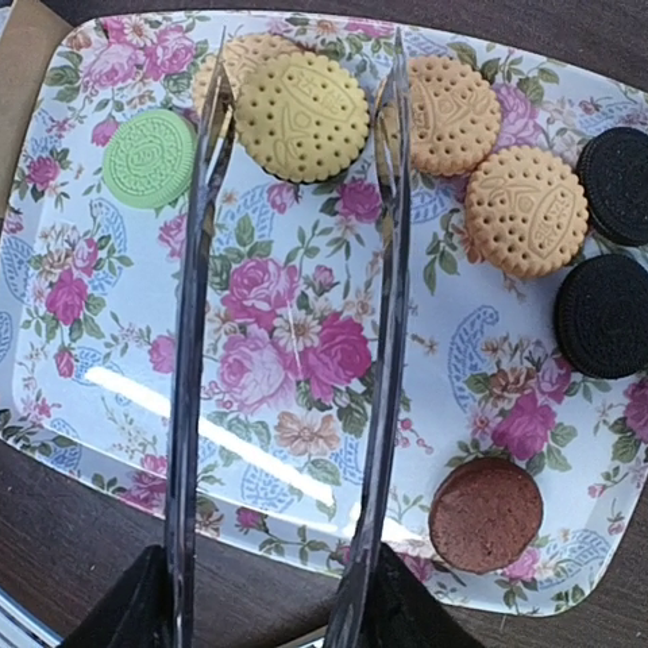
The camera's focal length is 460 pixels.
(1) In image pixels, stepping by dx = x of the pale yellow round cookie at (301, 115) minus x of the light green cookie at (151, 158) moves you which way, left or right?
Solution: right
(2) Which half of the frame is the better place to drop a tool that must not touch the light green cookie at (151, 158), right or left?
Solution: right
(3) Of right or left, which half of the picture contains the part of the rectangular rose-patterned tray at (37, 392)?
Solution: left
